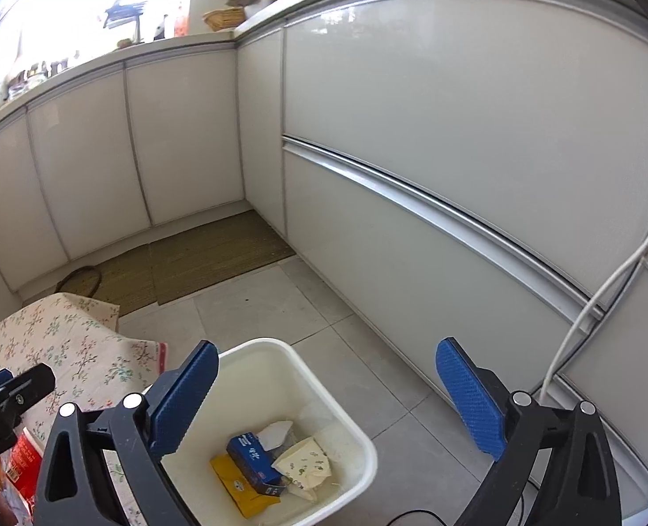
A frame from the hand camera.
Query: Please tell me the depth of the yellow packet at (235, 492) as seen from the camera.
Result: Approx. 33.0cm
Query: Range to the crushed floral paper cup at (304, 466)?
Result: Approx. 35.1cm
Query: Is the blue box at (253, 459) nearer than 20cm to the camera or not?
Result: No
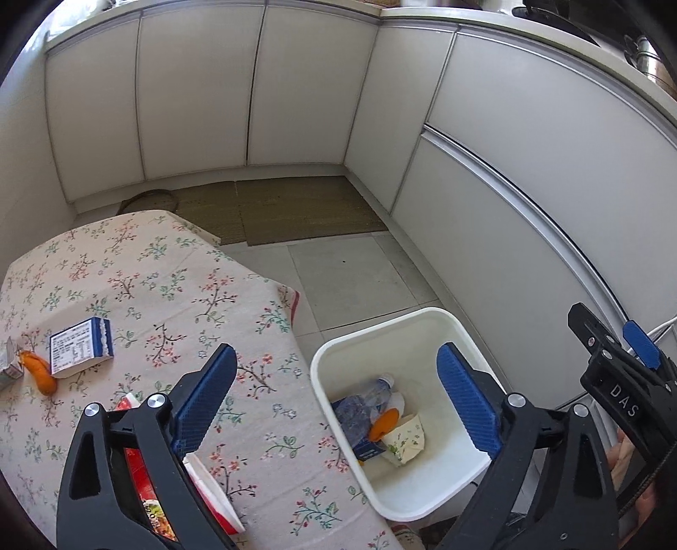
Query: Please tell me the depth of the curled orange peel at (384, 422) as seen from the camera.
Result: Approx. 39.5cm
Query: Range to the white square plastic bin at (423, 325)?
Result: Approx. 35.4cm
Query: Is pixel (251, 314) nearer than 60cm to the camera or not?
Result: Yes
